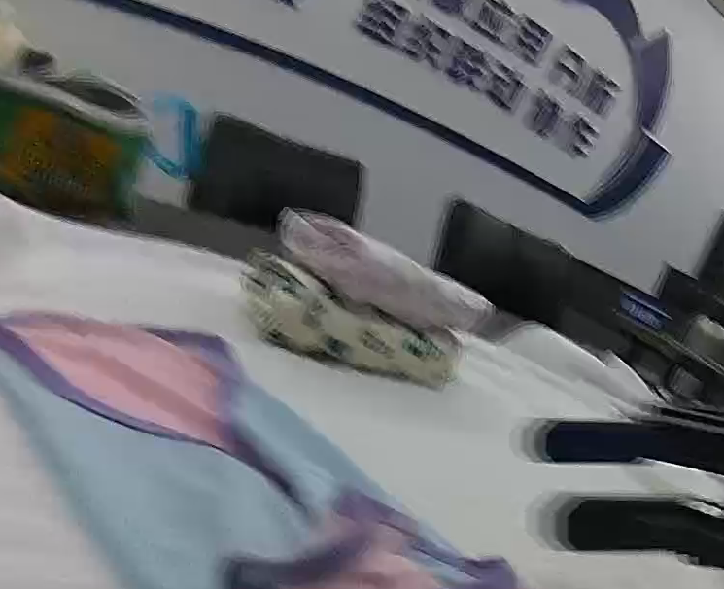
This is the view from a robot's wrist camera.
[INFO] nearer to lens (the spot at pixel x=293, y=32 / the spot at pixel x=688, y=441): The spot at pixel x=688, y=441
[INFO] depth reading for the spot at pixel x=482, y=545: 0.34 meters
[INFO] farther item, the spot at pixel x=232, y=150 vs the spot at pixel x=100, y=462: The spot at pixel x=232, y=150
[INFO] est. distance the spot at pixel x=232, y=150 to the spot at pixel x=293, y=32: 1.11 meters
